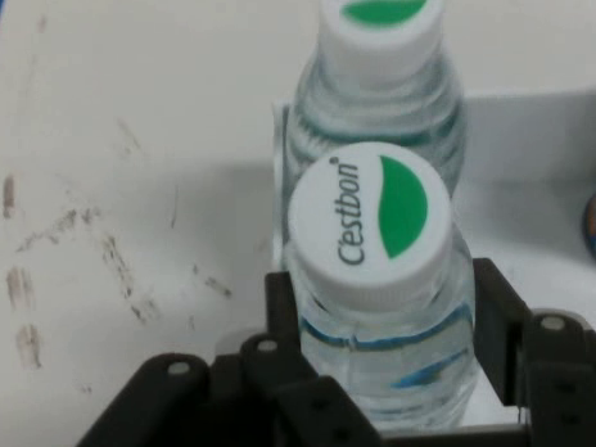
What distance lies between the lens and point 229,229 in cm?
38.3

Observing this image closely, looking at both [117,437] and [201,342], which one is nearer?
[117,437]

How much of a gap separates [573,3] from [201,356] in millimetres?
273

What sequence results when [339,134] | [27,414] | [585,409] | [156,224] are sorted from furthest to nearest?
[156,224]
[27,414]
[339,134]
[585,409]

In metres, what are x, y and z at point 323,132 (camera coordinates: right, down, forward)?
(0.007, -0.027, 0.232)

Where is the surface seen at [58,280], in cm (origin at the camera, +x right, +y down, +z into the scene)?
(-11.7, 2.8, 37.6)

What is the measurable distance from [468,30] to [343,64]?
244mm

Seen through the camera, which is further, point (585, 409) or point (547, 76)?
point (547, 76)

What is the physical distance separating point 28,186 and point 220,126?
0.104 meters

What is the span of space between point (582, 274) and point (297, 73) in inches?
6.91

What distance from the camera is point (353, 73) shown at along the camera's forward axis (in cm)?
20.5

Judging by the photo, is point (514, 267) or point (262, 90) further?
point (262, 90)

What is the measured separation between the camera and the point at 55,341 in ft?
1.194

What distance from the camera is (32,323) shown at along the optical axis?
0.368 m

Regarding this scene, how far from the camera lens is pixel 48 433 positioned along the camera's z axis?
1.139 feet

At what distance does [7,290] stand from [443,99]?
9.67 inches

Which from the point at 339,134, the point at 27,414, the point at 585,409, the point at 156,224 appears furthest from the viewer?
the point at 156,224

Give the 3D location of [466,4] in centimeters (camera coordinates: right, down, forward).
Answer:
(9.2, -12.0, 43.3)

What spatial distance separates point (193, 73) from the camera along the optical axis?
0.423m

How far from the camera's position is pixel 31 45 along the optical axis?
43.6cm

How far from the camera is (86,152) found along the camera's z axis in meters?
0.405

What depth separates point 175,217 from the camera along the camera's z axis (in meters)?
0.387
